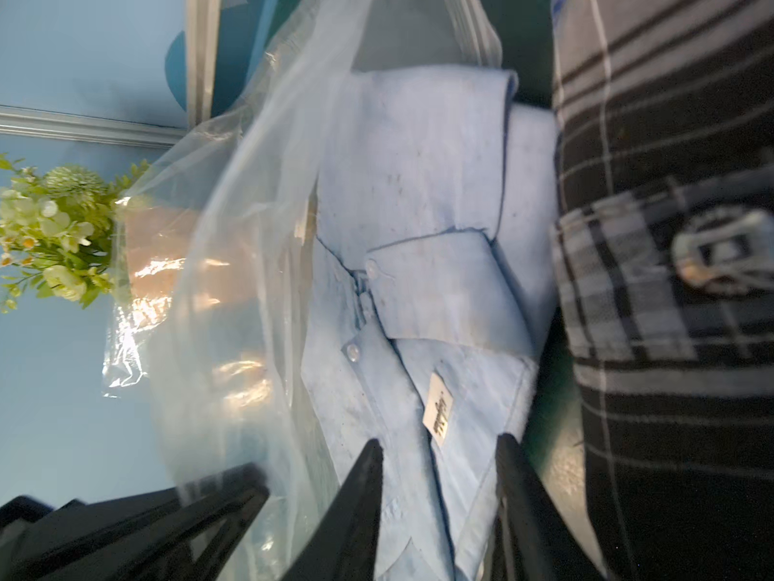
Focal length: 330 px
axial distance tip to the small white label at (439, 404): 50 mm
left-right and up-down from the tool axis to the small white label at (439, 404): right 1 mm and down 28 mm
